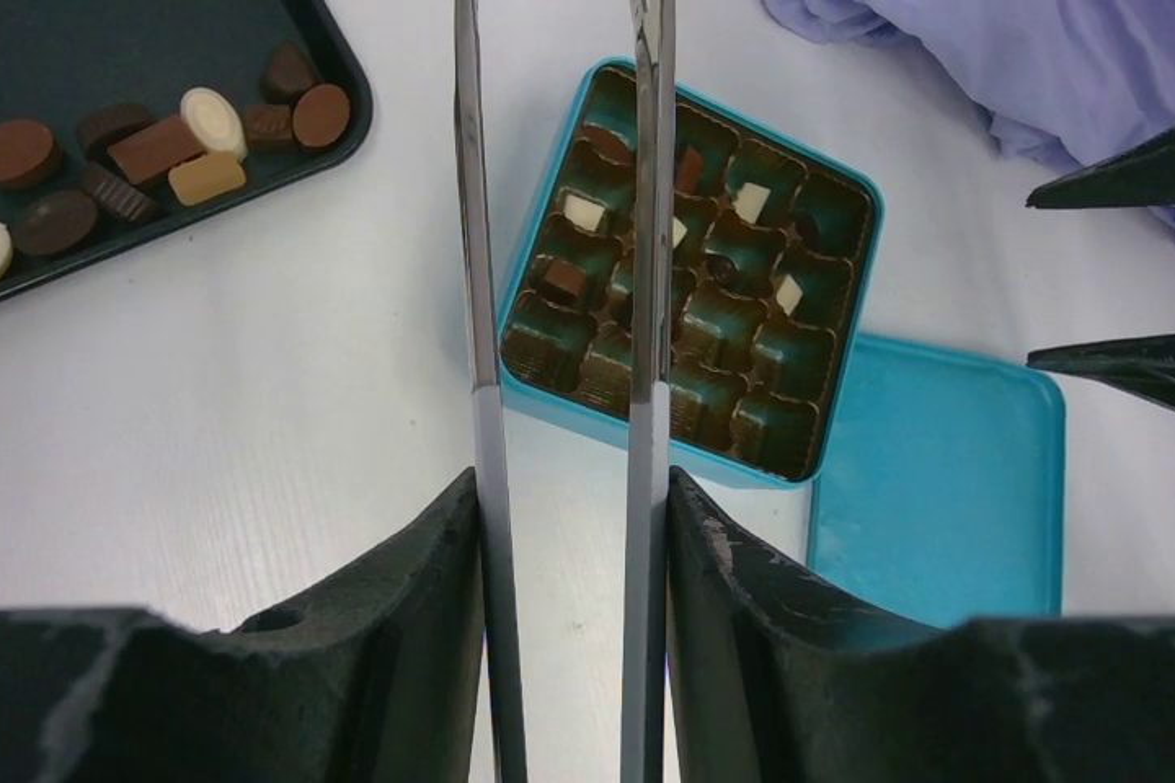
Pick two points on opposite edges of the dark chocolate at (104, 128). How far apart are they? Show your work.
Real size ≈ 3.3 cm
Edges: (79, 144), (142, 106)
Size in the image = sqrt((142 - 79)^2 + (144 - 106)^2) = 74 px
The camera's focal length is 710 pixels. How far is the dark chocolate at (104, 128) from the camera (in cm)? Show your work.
Distance from the camera = focal length * real size / size in the image = 710 * 3.3 / 74 = 31.7 cm
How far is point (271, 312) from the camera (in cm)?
35.1
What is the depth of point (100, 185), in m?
0.316
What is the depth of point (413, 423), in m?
0.364
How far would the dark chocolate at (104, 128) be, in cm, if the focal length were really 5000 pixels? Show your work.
Distance from the camera = focal length * real size / size in the image = 5000 * 3.3 / 74 = 223.0 cm
